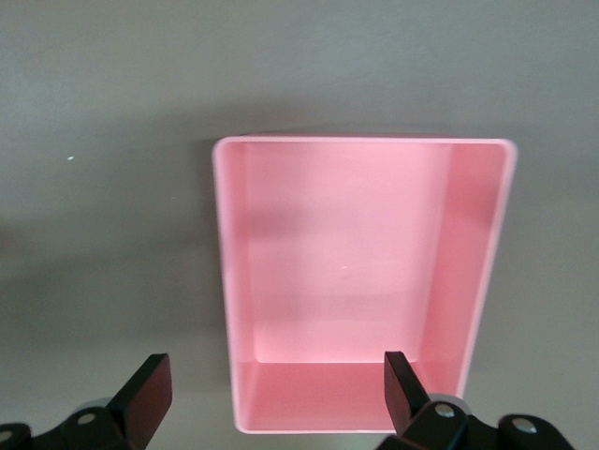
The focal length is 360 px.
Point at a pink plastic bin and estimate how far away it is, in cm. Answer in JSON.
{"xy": [358, 241], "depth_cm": 42.2}
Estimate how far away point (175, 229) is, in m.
0.41
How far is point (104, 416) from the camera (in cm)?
10.5
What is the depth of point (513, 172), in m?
0.39
